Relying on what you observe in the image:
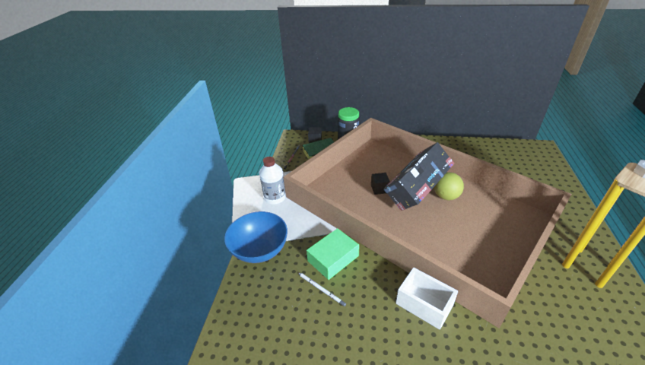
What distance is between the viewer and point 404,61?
122.9 centimetres

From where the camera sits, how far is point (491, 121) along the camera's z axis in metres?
1.327

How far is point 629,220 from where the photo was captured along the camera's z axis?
5.868 feet

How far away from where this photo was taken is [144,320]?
97.3cm

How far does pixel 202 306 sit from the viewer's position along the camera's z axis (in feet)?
4.336

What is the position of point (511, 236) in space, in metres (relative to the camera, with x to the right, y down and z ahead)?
(0.460, 0.131, 0.878)

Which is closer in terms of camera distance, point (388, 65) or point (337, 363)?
point (337, 363)

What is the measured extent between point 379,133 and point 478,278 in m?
0.565

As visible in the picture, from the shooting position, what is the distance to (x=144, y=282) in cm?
96.3

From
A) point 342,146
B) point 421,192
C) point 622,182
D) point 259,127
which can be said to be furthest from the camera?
point 259,127

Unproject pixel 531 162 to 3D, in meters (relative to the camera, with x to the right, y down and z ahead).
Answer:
(0.640, -0.062, 1.106)

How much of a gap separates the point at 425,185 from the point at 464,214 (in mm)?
141

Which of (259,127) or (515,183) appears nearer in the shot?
(515,183)

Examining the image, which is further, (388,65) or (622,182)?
(388,65)

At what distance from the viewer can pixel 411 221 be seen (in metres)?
0.928

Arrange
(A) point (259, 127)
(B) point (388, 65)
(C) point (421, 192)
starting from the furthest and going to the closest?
1. (A) point (259, 127)
2. (B) point (388, 65)
3. (C) point (421, 192)

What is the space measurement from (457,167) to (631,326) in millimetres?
519

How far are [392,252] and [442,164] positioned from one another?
0.290 metres

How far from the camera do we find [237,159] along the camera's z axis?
2.315m

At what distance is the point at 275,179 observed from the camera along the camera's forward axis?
37.39 inches

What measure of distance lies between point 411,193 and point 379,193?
0.149 meters

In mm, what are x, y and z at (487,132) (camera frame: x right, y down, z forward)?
(621, -188, 1359)

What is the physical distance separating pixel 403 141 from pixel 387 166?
10.2 cm
